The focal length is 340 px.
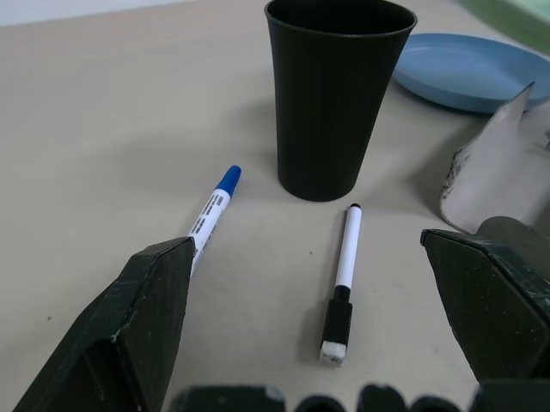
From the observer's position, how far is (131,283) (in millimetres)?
68

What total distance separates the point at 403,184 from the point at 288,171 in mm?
81

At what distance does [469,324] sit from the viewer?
8.0cm

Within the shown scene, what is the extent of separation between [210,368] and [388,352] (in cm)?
7.4

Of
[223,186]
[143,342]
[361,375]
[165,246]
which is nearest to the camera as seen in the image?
[143,342]

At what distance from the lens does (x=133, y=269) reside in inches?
2.84

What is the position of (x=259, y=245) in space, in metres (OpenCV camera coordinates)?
(-0.010, 0.019, 0.185)

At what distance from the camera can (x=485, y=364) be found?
74mm

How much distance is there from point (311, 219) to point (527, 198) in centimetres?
14.8

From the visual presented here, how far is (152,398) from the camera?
68mm

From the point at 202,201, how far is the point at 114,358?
0.157m

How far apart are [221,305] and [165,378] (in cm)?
8.3

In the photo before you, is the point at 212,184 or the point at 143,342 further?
the point at 212,184

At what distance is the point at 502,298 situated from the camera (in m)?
0.068

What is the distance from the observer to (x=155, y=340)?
0.070 metres

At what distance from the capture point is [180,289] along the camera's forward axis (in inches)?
3.50

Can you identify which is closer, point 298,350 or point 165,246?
point 165,246

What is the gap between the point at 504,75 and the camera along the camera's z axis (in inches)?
14.89

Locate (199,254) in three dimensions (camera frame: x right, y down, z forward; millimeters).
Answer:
(-40, 23, 172)

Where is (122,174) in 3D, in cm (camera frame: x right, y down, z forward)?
(-10.4, -2.3, 22.5)

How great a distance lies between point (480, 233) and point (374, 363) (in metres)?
0.095

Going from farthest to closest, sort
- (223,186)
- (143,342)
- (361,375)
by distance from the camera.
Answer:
(223,186) → (361,375) → (143,342)

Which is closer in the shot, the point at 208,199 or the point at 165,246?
the point at 165,246
